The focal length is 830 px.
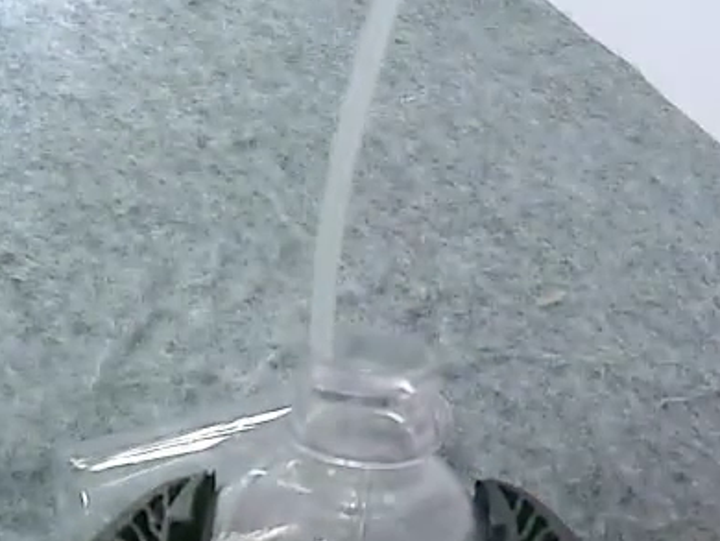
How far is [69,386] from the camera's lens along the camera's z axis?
0.787 ft

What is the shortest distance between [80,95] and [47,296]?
9.7 centimetres

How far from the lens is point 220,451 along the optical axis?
23.5 centimetres

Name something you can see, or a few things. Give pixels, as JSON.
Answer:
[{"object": "thin clear tube", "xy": [357, 139]}]

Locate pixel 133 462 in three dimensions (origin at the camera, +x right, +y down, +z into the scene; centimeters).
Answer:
(-6.2, 5.3, 22.8)

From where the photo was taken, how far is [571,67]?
16.69 inches

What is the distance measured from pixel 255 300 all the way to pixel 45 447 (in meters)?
0.081

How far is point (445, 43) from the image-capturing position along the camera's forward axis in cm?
41.0

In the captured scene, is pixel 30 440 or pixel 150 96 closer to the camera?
pixel 30 440

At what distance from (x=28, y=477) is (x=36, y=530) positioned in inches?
0.60

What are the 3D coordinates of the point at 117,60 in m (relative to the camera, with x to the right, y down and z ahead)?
(-0.095, -0.082, 0.339)

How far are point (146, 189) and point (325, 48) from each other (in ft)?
0.402

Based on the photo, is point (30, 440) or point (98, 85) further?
point (98, 85)

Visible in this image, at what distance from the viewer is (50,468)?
0.223 metres

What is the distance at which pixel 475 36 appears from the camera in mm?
421

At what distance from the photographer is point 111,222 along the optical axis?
284 millimetres

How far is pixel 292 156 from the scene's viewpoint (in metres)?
0.327
